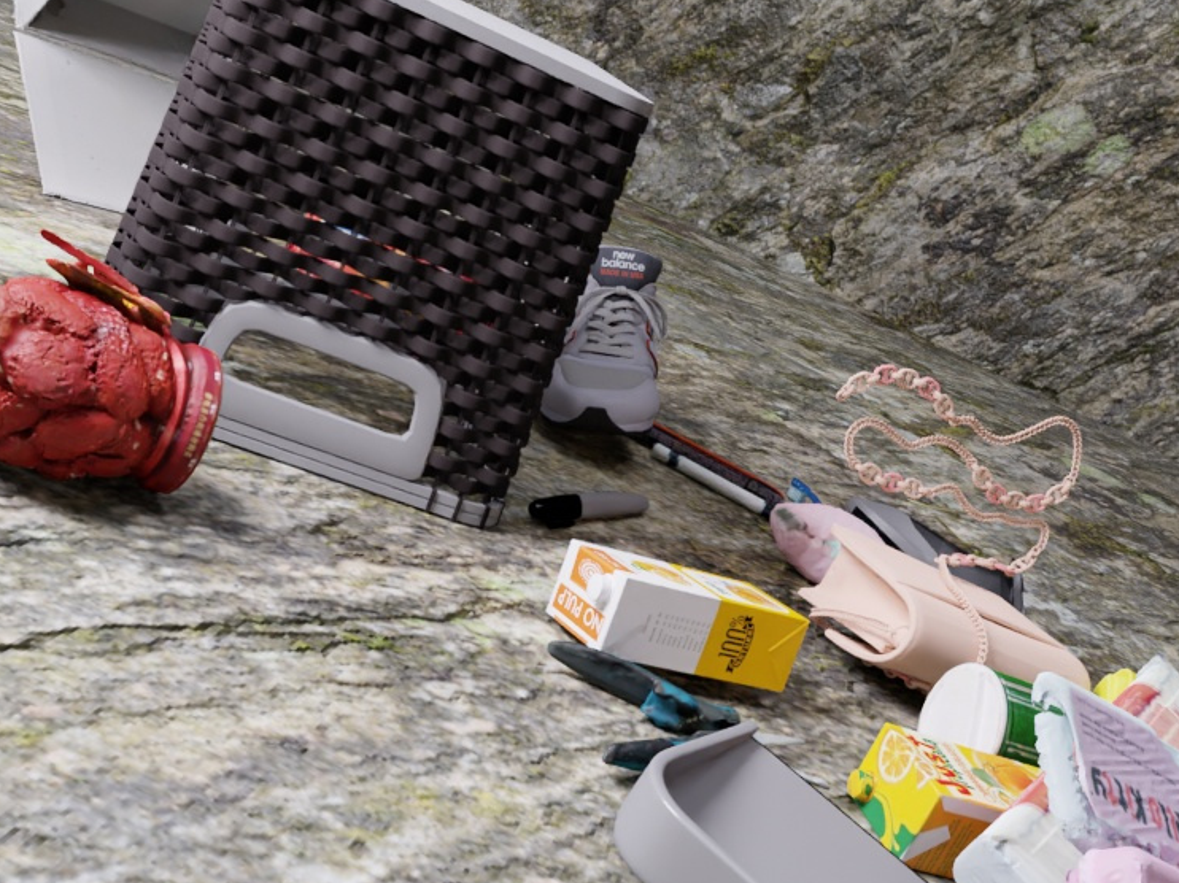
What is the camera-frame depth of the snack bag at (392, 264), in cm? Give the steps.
Opposite edges: (298, 216), (475, 284)
True span across the line of sight ≈ 14.2 cm
Span in the image = √((475 − 298)² + (284 − 216)²) = 190 px
Focal length ≈ 1460 px
Depth = focal length × true span / span in the image = 1460 × 14.2 / 190 = 109.1 cm
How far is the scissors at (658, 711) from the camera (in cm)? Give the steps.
Opposite edges: (548, 645), (729, 727)
True span across the line of sight ≈ 9.0 cm
Span in the image = √((729 − 548)² + (727 − 645)²) = 199 px
Depth = focal length × true span / span in the image = 1460 × 9.0 / 199 = 66.0 cm
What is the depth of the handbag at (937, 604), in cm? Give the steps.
Opposite edges: (918, 371), (918, 688)
True span across the line of sight ≈ 18.8 cm
Span in the image = 688 − 371 = 317 px
Depth = focal length × true span / span in the image = 1460 × 18.8 / 317 = 86.6 cm
